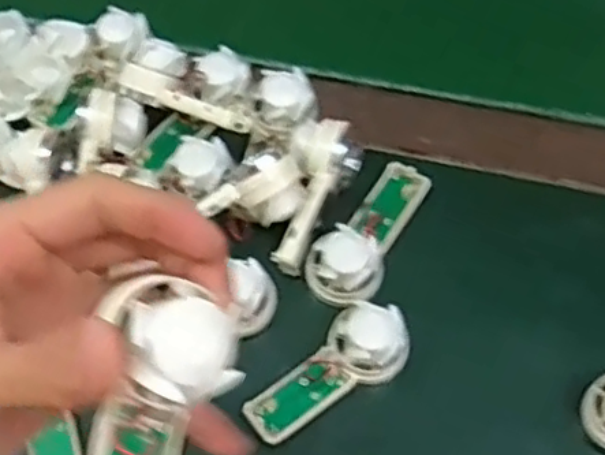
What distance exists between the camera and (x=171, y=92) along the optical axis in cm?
48.2

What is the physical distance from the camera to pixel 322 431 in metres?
0.44

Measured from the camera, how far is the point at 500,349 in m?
0.46

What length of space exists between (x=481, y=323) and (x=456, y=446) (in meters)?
0.07

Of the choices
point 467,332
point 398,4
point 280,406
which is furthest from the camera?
point 398,4

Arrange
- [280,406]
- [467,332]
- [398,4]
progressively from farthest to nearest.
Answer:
[398,4] > [467,332] > [280,406]

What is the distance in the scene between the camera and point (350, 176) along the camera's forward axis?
0.49 metres

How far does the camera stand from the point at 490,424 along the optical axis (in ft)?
1.47

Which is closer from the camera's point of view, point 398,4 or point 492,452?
point 492,452

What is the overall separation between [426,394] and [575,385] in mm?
78

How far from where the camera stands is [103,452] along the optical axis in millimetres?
231

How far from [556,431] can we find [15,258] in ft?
1.01

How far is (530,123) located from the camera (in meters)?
0.51

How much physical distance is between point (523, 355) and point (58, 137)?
287mm

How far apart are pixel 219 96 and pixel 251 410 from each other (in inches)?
7.31

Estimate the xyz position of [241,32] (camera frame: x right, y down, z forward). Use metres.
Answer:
(-0.059, -0.184, 0.803)

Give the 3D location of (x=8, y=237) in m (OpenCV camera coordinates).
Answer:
(-0.090, 0.003, 0.250)

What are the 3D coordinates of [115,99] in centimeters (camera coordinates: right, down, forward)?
(-10.7, -7.3, 47.8)

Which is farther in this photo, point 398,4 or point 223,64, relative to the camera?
point 398,4

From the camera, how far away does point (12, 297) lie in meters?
0.25

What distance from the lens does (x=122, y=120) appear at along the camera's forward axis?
479 millimetres

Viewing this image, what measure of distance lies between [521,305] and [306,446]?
0.465 ft

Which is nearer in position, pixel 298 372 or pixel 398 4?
pixel 298 372
